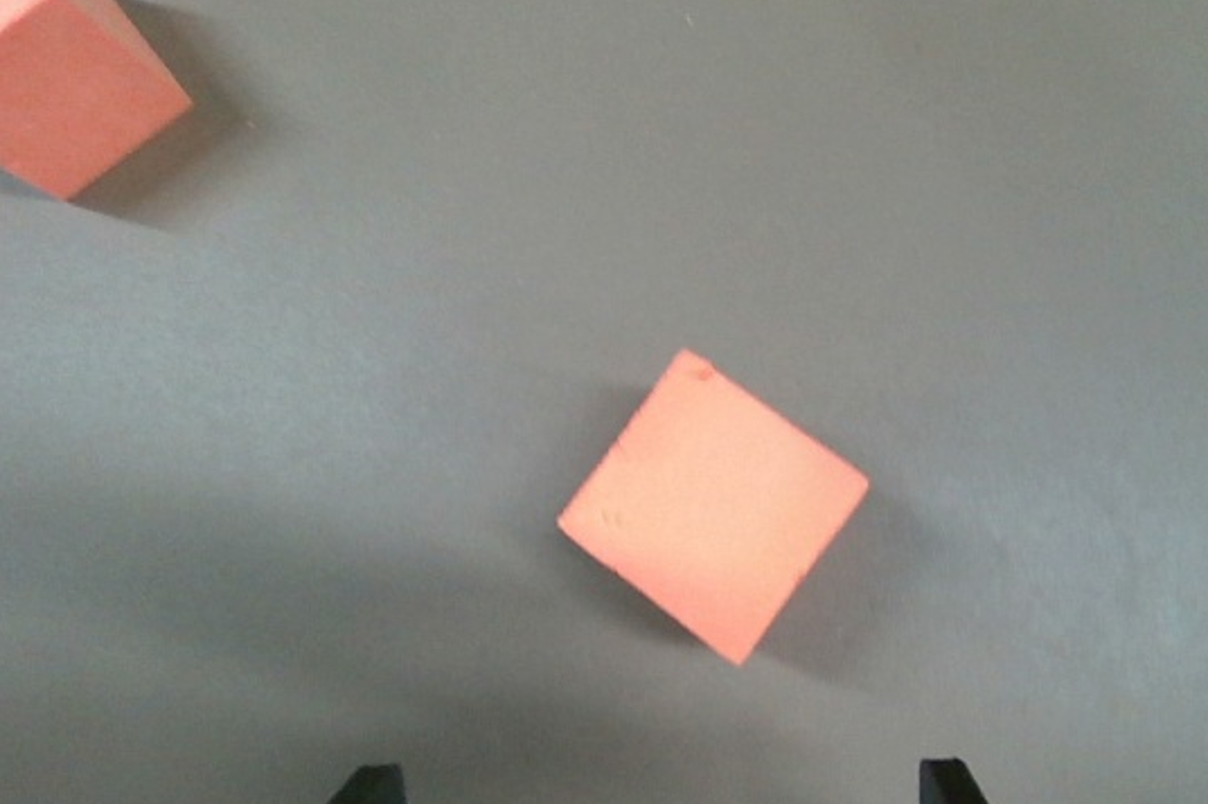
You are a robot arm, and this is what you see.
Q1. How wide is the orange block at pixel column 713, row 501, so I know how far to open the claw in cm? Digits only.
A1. 6.3

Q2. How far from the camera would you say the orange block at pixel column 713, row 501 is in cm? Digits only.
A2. 23.5

